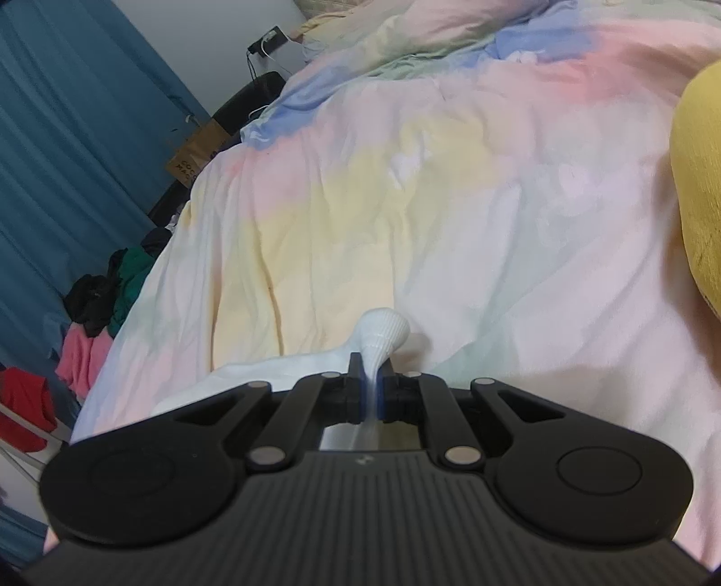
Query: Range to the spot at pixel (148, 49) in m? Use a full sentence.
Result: The range from the camera to the spot at pixel (148, 49) is 1.17 meters.
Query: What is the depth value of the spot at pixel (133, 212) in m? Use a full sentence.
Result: From where the picture was taken, the spot at pixel (133, 212) is about 1.29 meters away.
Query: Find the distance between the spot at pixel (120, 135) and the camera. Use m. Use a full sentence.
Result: The z-distance from the camera to the spot at pixel (120, 135) is 1.20 meters.
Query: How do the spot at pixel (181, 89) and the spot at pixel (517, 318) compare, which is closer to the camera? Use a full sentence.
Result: Weighing the spot at pixel (181, 89) against the spot at pixel (517, 318) for camera distance, the nearer is the spot at pixel (517, 318).
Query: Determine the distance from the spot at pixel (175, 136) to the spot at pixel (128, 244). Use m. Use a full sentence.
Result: Taking depth into account, the spot at pixel (175, 136) and the spot at pixel (128, 244) are 0.62 meters apart.
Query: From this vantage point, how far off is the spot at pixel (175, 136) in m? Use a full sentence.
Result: The distance between the lens and the spot at pixel (175, 136) is 1.44 meters.
